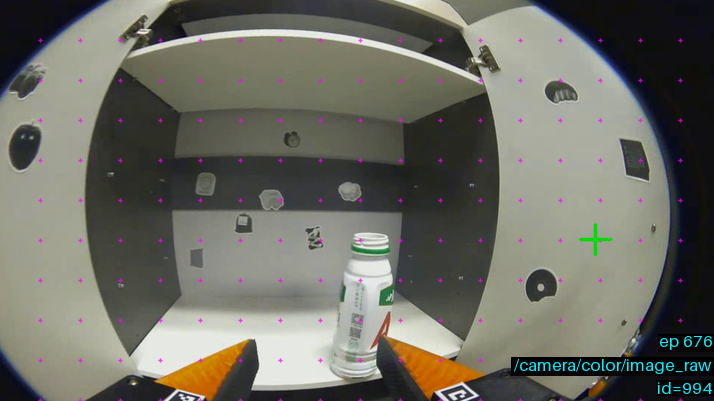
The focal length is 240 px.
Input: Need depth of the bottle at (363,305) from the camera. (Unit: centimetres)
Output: Approximately 19.3 centimetres.
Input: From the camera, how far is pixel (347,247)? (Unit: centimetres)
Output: Approximately 49.3 centimetres.
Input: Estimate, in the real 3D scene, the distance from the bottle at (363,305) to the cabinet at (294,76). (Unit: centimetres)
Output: Approximately 35.2 centimetres.
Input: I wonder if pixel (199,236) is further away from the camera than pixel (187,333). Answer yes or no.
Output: Yes.
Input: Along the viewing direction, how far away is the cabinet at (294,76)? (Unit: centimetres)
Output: Approximately 30.5 centimetres.
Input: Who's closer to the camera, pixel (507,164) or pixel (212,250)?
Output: Pixel (507,164).
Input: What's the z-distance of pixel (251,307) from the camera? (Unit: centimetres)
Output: Approximately 37.6 centimetres.
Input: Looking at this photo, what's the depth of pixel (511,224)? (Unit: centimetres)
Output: Approximately 24.9 centimetres.
